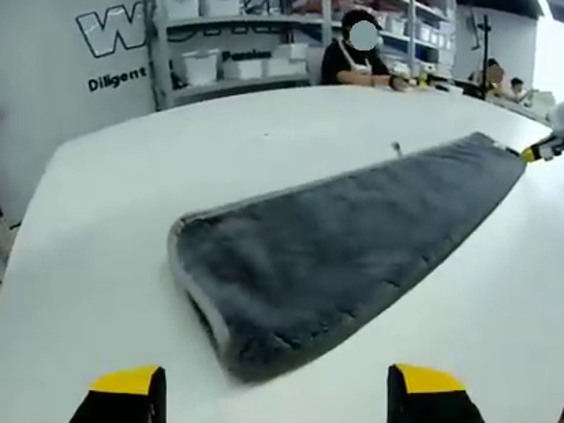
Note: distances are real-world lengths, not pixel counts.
What's the distance between the spot at <451, 66> and the spot at <70, 176>?
Answer:
It comes to 563.0 centimeters.
Give me the range from the camera to the spot at <137, 281>.
Answer:
I'd say 22.6 centimeters.
Give me the range from the camera to the spot at <220, 373>.
Answer:
It's 15.6 centimeters away.
